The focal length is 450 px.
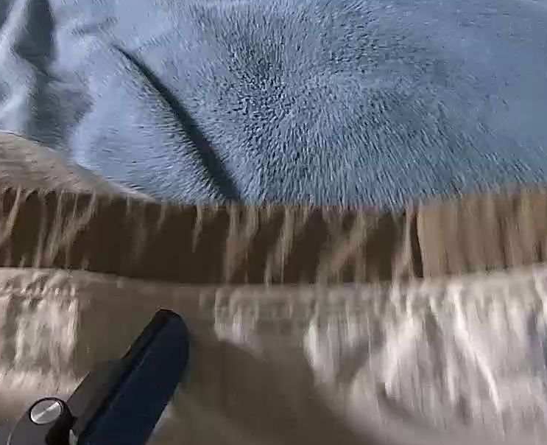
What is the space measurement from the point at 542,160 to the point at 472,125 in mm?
36

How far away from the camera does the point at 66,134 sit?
0.255 metres

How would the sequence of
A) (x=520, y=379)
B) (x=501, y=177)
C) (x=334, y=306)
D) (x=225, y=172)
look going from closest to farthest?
(x=520, y=379)
(x=334, y=306)
(x=501, y=177)
(x=225, y=172)

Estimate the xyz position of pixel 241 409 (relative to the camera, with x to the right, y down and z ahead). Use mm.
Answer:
(-10, 46, 108)

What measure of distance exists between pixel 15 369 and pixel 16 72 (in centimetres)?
26.6

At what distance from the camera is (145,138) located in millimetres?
230

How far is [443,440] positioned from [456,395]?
12 mm

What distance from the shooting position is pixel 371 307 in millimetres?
114

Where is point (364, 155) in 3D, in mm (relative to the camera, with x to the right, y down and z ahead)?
(39, -29, 193)

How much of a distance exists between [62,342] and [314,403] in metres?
0.068

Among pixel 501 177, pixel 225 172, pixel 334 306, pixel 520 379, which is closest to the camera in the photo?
pixel 520 379

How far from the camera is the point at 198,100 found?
23.4 centimetres

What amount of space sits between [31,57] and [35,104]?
0.063m

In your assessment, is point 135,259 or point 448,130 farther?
point 448,130

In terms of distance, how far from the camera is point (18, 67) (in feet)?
0.963

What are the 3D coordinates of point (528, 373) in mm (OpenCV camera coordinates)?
(61, 39, 95)

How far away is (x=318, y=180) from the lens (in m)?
0.194

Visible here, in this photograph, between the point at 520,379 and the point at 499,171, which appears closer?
the point at 520,379

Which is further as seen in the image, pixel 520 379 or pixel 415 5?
pixel 415 5

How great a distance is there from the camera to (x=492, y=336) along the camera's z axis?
0.333 feet

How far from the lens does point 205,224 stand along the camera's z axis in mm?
128

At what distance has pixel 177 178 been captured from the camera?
0.698ft

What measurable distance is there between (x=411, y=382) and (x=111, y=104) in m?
0.223
